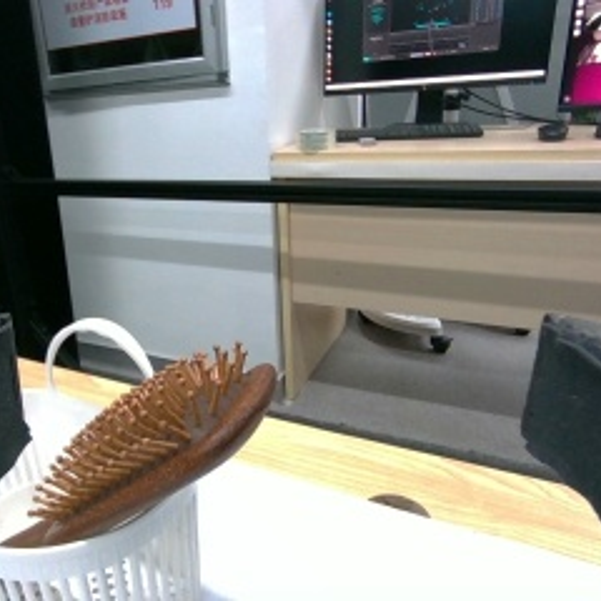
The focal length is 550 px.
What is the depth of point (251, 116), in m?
1.36
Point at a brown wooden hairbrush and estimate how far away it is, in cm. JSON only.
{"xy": [174, 429], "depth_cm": 20.8}
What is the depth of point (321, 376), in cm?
175.0
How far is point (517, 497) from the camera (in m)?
0.40
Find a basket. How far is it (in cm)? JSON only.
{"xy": [136, 562], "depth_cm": 24.9}
